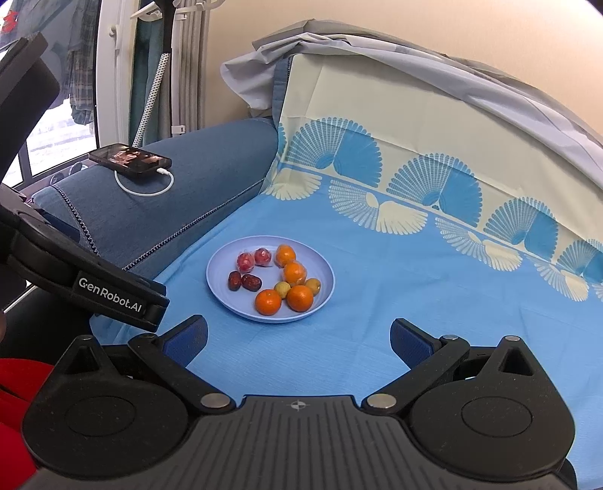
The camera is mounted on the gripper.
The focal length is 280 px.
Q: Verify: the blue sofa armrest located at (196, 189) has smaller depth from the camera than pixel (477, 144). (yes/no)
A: Yes
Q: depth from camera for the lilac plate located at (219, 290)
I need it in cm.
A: It's 40.8 cm away.
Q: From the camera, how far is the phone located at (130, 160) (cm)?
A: Close to 37.6 cm.
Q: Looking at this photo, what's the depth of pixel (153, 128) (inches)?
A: It's 32.8 in away.
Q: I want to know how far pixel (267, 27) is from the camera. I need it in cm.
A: Its depth is about 79.5 cm.
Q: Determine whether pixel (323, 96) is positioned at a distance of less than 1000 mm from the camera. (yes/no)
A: Yes
